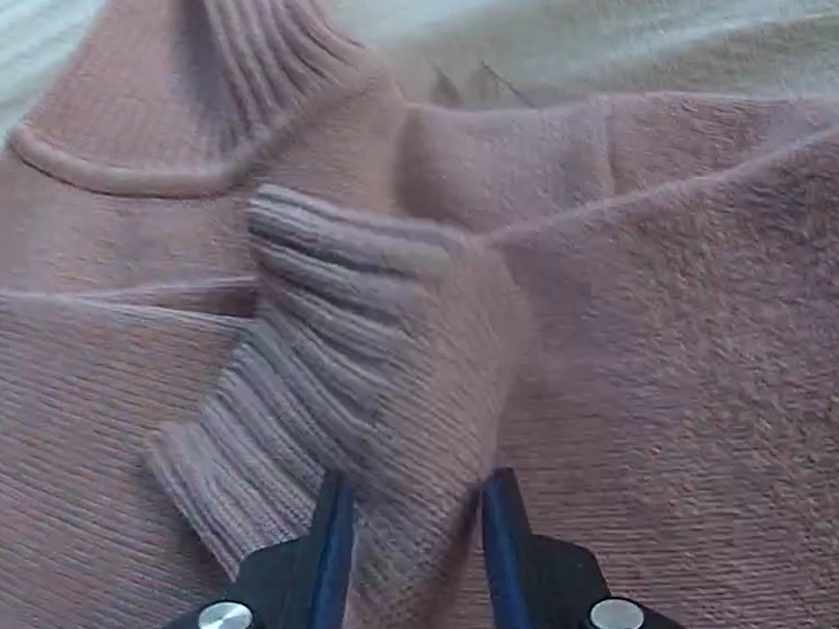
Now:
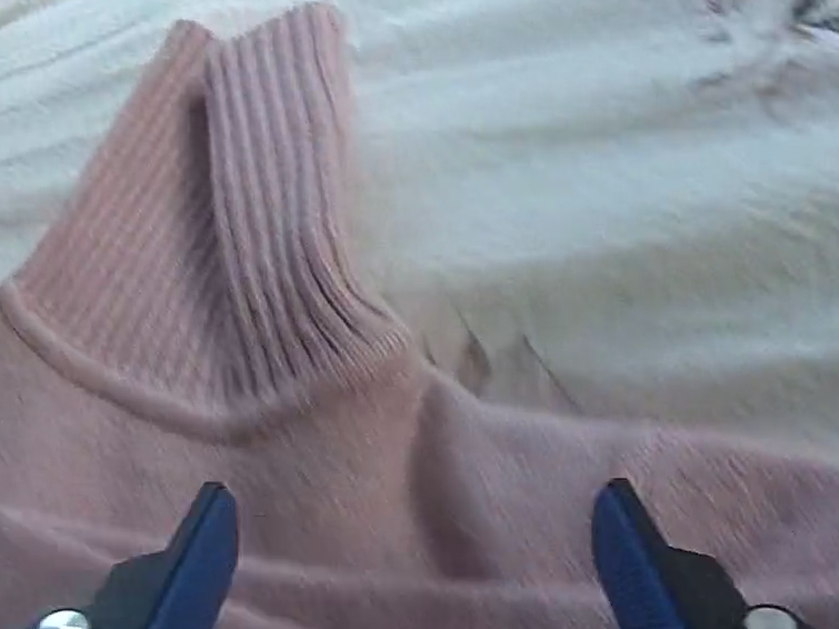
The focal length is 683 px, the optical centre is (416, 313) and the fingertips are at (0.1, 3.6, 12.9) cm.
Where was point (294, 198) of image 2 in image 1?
out of view
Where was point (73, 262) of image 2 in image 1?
[79, 96]
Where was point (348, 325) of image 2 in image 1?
[331, 54]
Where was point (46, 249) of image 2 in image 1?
[53, 93]
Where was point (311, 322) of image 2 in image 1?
[298, 60]
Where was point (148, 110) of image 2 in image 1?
out of view
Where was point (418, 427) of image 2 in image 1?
[398, 145]
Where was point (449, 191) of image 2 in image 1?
out of view
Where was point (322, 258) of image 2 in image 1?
[306, 12]
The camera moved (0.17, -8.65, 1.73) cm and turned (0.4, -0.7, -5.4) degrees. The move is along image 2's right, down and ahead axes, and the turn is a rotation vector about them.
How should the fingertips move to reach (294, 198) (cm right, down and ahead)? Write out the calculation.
Match in image 1: out of view, so can't triangulate
Estimated depth ~ 21.2 cm
Right of the camera = (x - centre x) * depth / focal length = (294 - 416) * 21.2 / 683 = -3.8 cm
Down from the camera = (y - centre y) * depth / focal length = (198 - 313) * 21.2 / 683 = -3.6 cm
From the fingertips = (right, down, depth) - fingertips = (-3.8, -3.6, 21.2) - (0.1, 3.6, 12.9) = (-3.9, -7.2, 8.3) cm
Between the fingers? no
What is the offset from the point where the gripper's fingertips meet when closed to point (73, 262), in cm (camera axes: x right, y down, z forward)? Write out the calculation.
Match in image 1: (79, 96)
Lens distortion: too large to triangulate
Estimated depth ~ 24.9 cm
Right of the camera ~ -13.7 cm
Down from the camera ~ -2.0 cm
From the fingertips = (right, down, depth) - fingertips = (-13.7, -2.0, 24.9) - (0.1, 3.6, 12.9) = (-13.8, -5.6, 12.0) cm
Between the fingers? no
